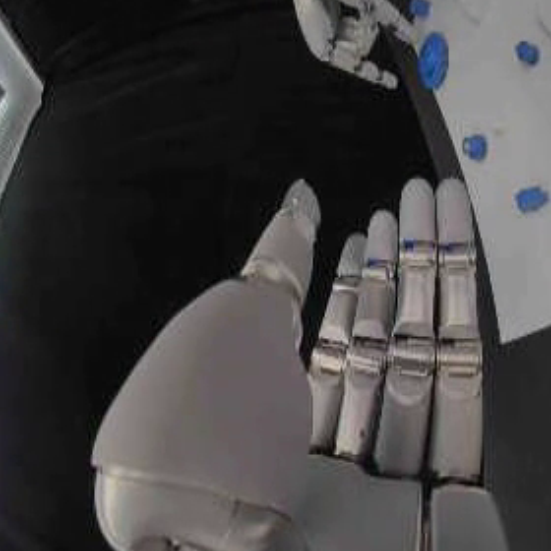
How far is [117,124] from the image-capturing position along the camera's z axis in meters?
0.953

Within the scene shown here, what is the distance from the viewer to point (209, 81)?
97.2 cm

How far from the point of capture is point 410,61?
0.357m

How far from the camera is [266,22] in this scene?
1.133m

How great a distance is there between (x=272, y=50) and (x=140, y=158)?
2.188 feet

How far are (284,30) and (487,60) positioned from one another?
3.947ft

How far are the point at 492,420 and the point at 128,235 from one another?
86.6cm

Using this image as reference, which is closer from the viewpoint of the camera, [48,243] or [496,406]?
[496,406]

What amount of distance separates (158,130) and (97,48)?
1018mm

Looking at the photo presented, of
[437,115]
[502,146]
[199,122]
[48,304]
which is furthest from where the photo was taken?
[199,122]

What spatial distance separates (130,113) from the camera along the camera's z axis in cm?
97.0

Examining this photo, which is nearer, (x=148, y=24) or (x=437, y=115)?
(x=437, y=115)

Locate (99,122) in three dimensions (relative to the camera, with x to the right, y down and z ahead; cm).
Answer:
(-78.7, -55.8, 98.1)

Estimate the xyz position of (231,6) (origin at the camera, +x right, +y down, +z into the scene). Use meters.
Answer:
(-0.250, -1.209, 1.213)

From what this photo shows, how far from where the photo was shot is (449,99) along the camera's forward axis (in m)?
0.260

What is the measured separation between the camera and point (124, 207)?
771 mm

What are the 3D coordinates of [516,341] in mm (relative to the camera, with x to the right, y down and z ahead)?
(217, 44, 178)

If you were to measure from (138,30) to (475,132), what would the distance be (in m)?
1.791

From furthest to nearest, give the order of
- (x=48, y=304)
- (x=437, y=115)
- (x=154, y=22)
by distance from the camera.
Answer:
(x=154, y=22)
(x=48, y=304)
(x=437, y=115)

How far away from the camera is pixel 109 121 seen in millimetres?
975

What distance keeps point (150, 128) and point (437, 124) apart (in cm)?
96.3

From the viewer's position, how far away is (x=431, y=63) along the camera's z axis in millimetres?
253

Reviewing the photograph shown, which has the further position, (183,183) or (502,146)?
(183,183)
